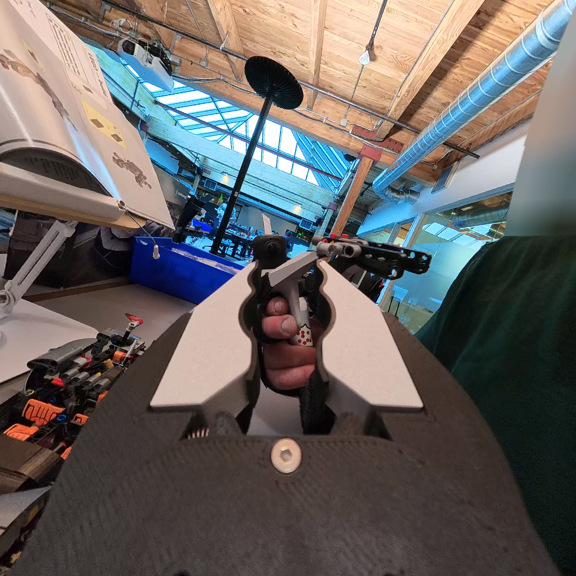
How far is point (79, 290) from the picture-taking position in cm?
42.1

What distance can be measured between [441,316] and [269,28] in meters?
4.404

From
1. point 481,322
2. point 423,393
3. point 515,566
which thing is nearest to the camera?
point 515,566

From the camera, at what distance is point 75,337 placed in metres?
0.299

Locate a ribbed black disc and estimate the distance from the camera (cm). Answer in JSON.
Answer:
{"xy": [273, 82], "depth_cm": 154.4}

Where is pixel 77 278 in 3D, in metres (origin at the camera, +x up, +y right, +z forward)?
(0.017, -0.371, 0.427)

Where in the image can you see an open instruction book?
(62, 103)

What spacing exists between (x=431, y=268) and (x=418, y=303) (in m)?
0.612

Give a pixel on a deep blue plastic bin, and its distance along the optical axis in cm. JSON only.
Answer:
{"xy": [174, 274], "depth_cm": 55.4}

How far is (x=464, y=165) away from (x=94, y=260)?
4564mm

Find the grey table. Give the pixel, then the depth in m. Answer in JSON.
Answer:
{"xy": [103, 305], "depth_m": 0.405}

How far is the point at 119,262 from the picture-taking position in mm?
530

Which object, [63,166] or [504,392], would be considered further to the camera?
[504,392]

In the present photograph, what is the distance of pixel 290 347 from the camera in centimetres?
24.3

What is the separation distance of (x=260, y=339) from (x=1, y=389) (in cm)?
22.4

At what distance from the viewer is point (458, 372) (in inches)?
11.36

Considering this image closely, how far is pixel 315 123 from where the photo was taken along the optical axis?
4.111 m

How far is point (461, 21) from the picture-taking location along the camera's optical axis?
78.72 inches

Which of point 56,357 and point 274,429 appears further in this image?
point 274,429

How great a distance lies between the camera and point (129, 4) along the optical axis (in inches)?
137.04

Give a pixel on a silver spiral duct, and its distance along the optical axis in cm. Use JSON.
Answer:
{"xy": [467, 106], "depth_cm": 203.3}

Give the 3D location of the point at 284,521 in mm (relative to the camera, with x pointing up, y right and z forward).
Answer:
(-40, -1, 41)

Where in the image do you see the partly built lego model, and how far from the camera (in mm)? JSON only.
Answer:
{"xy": [71, 380], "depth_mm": 179}
